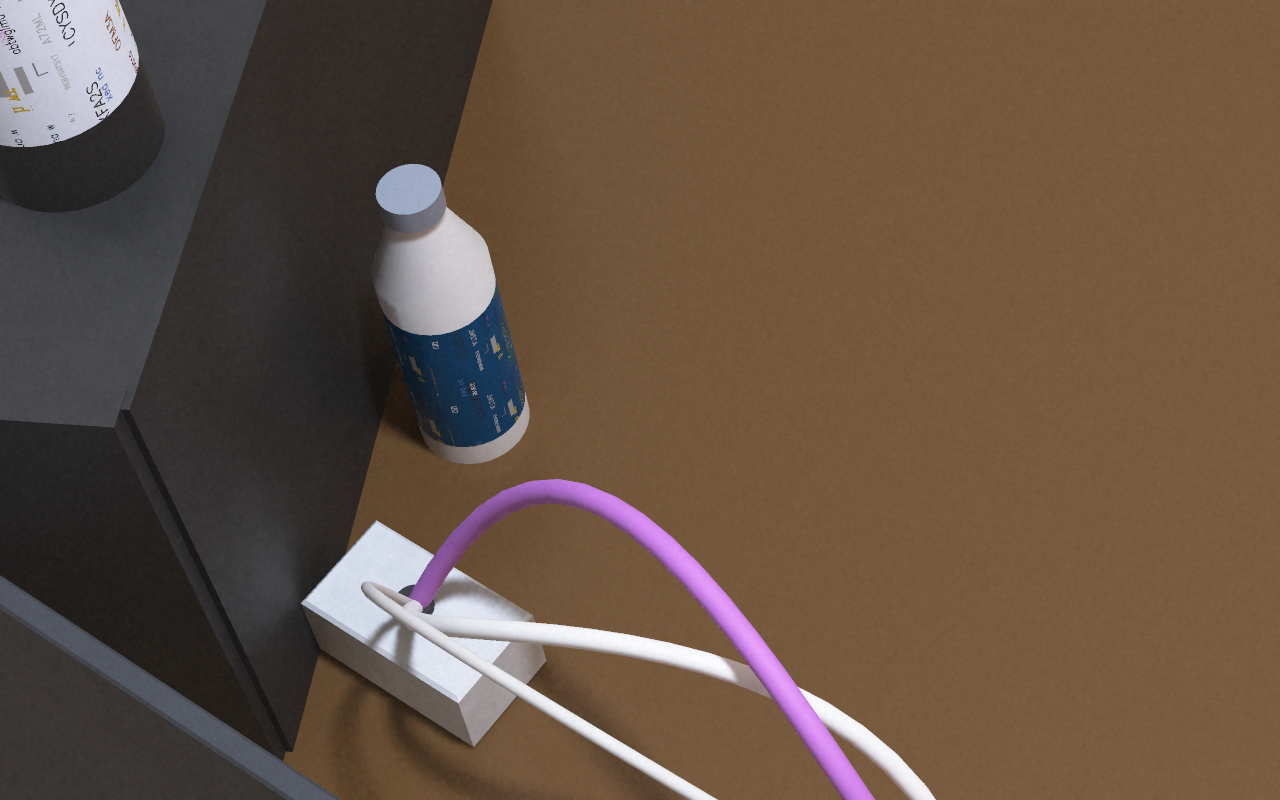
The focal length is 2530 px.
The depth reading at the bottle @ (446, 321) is 118 cm.
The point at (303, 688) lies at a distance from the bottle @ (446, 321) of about 19 cm.
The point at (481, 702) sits 116 cm from the camera.
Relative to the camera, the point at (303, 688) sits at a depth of 119 cm.
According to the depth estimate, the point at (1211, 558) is 119 cm from the camera.
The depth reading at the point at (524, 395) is 127 cm.
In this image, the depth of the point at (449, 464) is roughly 127 cm.
